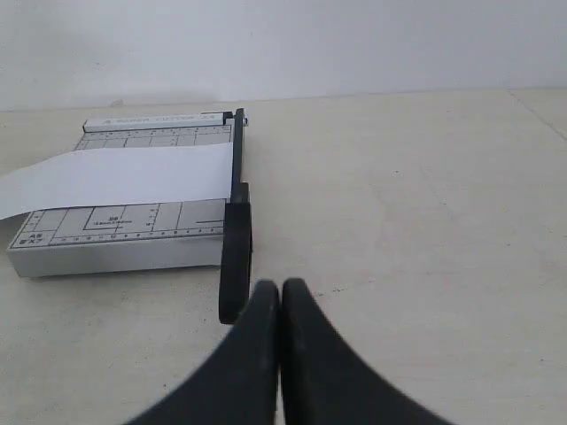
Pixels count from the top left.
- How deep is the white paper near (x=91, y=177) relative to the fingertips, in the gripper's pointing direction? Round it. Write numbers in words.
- Thirty-one centimetres
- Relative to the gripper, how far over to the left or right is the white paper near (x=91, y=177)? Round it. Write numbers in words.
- Left: eighteen centimetres
